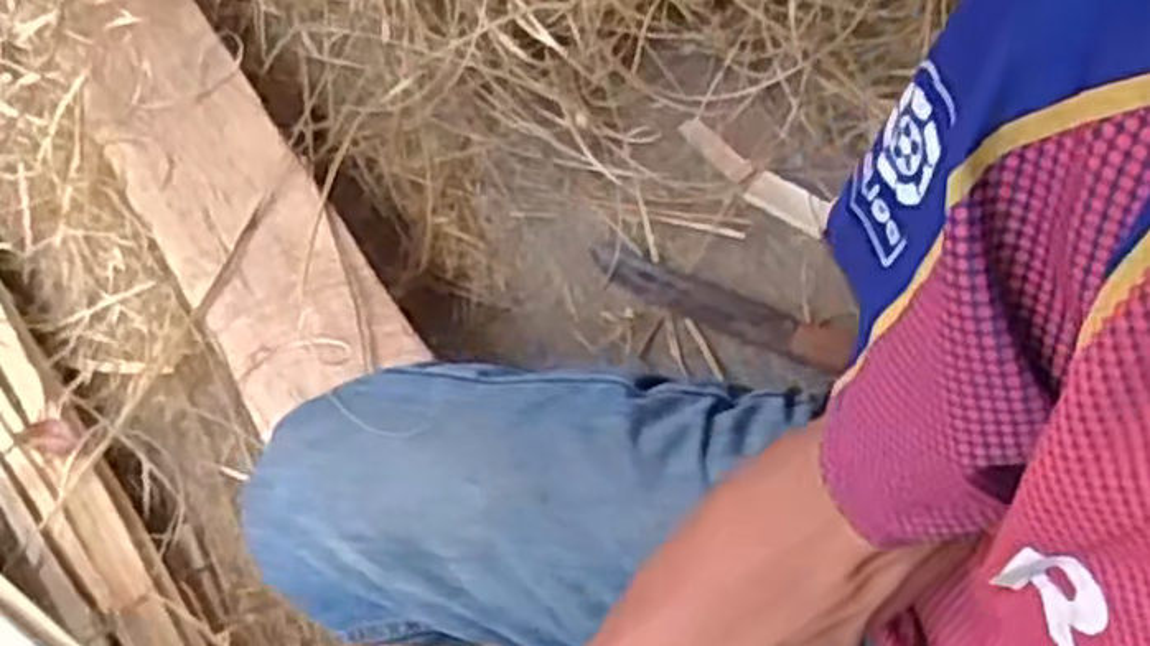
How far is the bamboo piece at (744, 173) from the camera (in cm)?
97.0
